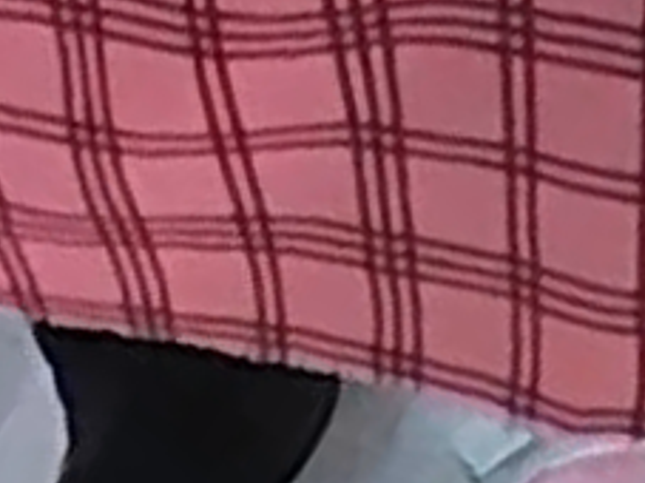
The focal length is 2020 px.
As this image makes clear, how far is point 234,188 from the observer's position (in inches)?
29.14

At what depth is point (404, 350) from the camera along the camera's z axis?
772 mm

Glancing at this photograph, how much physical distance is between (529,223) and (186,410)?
831mm

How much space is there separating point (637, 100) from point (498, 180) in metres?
0.068

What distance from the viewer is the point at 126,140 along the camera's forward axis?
73.0 centimetres

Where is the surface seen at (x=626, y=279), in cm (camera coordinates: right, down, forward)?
(10.5, 1.3, 70.1)

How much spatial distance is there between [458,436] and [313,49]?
49.81 inches

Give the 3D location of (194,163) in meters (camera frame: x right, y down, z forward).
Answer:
(-0.046, -0.028, 0.732)

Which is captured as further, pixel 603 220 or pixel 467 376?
pixel 467 376

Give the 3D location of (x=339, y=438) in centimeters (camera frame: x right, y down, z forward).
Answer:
(1.7, 19.2, 196.6)

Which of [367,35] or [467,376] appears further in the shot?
[467,376]

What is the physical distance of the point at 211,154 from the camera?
72.7 centimetres

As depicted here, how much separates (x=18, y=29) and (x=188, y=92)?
67mm

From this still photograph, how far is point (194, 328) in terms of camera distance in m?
0.808

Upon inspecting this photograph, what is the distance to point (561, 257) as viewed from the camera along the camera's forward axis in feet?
2.332

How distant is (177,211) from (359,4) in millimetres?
134

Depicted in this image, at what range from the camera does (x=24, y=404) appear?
201.2 centimetres

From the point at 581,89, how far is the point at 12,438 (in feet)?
4.706

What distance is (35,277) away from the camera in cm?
80.8

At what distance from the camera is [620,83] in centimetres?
65.3
